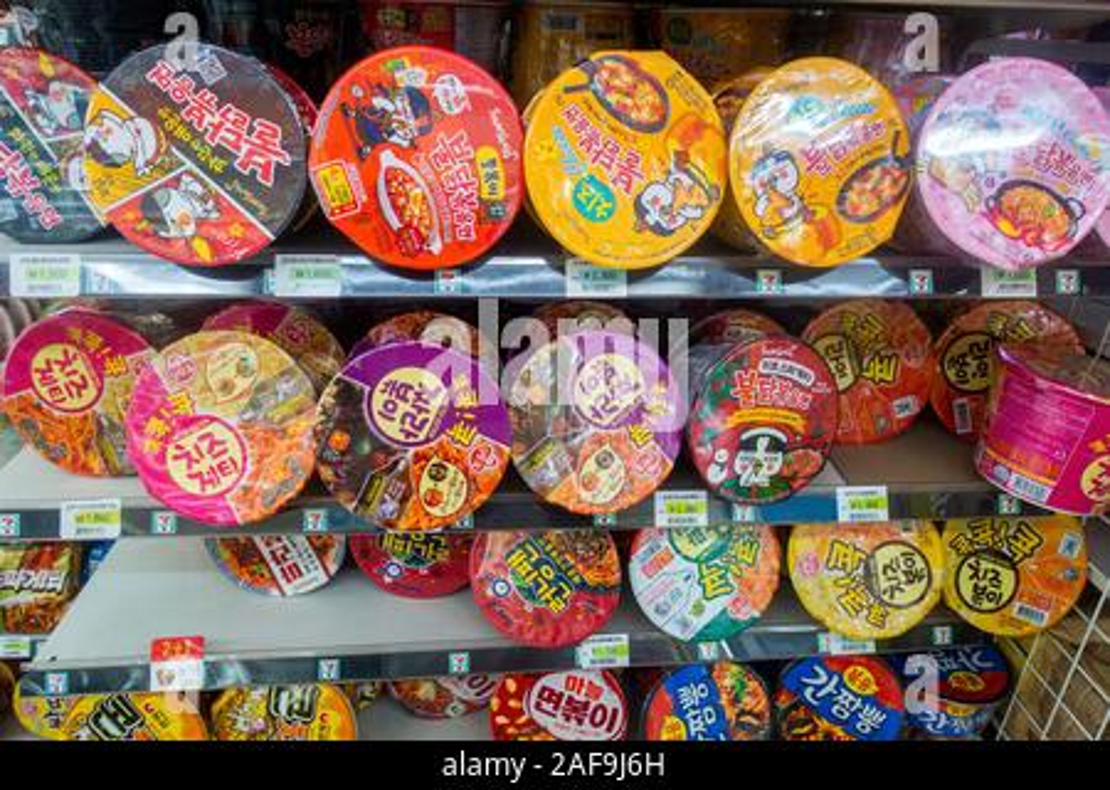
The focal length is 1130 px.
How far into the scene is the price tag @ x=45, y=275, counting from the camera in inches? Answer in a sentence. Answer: The distance between the lens and the price tag @ x=45, y=275 is 30.5 inches.
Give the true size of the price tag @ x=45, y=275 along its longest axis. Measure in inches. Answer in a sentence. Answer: The longest measurement of the price tag @ x=45, y=275 is around 1.9 inches.
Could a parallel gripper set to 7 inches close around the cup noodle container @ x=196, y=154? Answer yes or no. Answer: Yes
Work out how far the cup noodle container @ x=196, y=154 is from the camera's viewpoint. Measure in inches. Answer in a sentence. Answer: The cup noodle container @ x=196, y=154 has a depth from the camera of 30.0 inches.
